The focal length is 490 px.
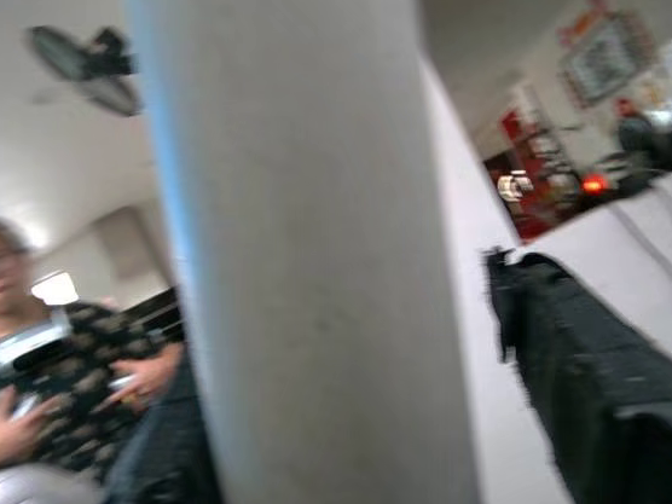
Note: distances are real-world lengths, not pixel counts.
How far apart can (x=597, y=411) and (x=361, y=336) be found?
3.3 centimetres

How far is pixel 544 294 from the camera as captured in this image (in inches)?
3.09

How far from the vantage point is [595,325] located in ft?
0.229

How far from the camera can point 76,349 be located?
1.056 metres

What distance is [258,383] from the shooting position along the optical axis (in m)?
0.055

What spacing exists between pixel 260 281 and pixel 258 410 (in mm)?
15

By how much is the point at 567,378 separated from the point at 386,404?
31 mm

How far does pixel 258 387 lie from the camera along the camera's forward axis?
5.5 cm

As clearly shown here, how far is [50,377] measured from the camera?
1017 mm

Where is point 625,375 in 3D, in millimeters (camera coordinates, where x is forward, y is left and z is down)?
(62, -37, 16)

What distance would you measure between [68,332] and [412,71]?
3.861ft

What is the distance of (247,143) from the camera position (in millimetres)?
51

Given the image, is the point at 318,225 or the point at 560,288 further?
the point at 560,288

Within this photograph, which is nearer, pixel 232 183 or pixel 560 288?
pixel 232 183

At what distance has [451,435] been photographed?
0.193ft

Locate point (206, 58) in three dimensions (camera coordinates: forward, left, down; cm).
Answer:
(5.0, 1.3, -2.0)

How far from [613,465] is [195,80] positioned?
68 mm

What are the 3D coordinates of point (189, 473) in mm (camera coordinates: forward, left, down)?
(61, 18, 27)

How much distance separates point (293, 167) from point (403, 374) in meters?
0.026

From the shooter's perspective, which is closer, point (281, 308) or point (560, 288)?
point (281, 308)

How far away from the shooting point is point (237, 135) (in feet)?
0.167
